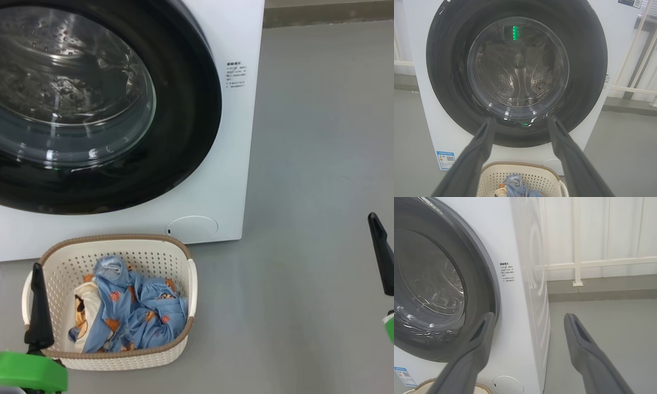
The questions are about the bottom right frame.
distant one of the spot at (506,286), the spot at (605,257): spot at (605,257)
the spot at (535,237) distance to camera (meters): 0.568
the spot at (413,255) camera distance (meters): 0.479
proximity winner the spot at (454,384) vs the spot at (471,307): spot at (454,384)
distance camera to the spot at (599,261) (meters): 1.240
